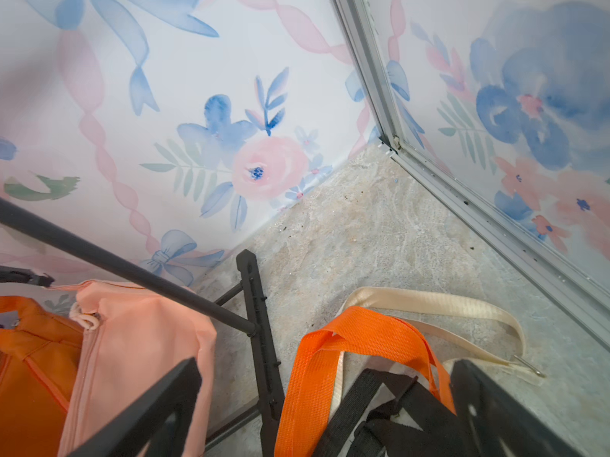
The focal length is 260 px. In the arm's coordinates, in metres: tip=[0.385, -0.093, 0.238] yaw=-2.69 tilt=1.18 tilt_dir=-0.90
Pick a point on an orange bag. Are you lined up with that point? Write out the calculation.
Orange bag: pixel (28, 370)
Where the gripper would land if lowered straight down: (421, 411)
Error right in the picture ≈ -0.415 m
Error up in the picture ≈ 0.040 m
Picture right, in the arm's axes = (cos(yaw), sin(yaw)) = (cos(-2.69), sin(-2.69)) = (-0.900, -0.436)
Picture up, in the arm's axes = (-sin(yaw), cos(yaw)) = (0.436, -0.900)
Move = error right × picture right + error up × picture up = -0.415 × (-0.900, -0.436) + 0.040 × (0.436, -0.900) = (0.391, 0.145) m
Goal = tip + move = (0.385, -0.093) + (0.391, 0.145) = (0.776, 0.052) m
Distance to move = √(0.391² + 0.145²) = 0.417 m
Lined up (within 0.02 m)? 0.417 ≥ 0.02, so no
